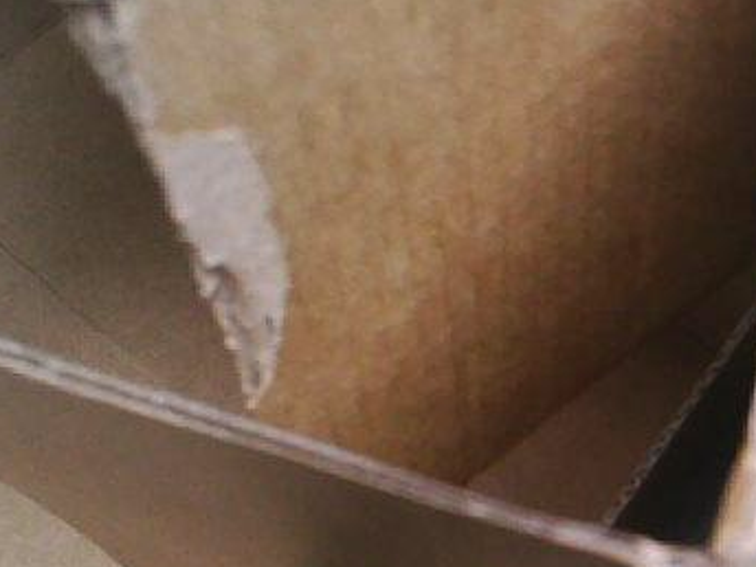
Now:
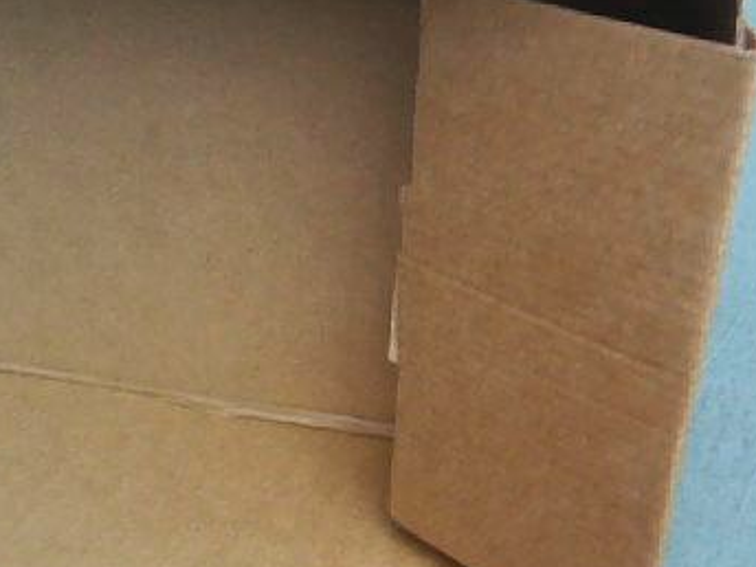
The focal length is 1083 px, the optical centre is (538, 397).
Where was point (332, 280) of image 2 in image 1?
out of view
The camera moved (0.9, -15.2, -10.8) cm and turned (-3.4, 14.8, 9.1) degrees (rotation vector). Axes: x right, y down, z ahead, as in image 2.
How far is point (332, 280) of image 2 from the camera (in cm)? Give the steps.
Same point in image 1: out of view, so can't triangulate
Depth ≈ 39.2 cm
